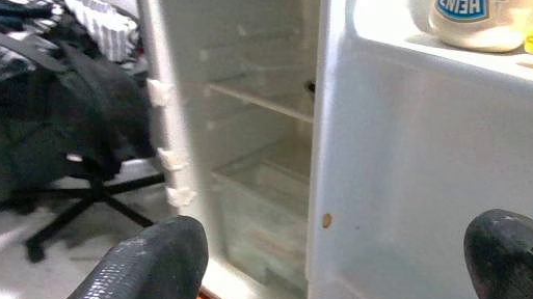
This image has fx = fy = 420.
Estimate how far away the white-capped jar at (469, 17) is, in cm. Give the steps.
True span ≈ 5.6 cm
Opposite edges: (430, 12), (530, 25)
Apparent span = √((530 − 430)² + (25 − 12)²) = 101 px
Depth = focal length × true span / apparent span = 420 × 5.6 / 101 = 23.3 cm
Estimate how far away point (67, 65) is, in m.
0.997
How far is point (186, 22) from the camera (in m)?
0.663
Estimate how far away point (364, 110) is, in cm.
30.7
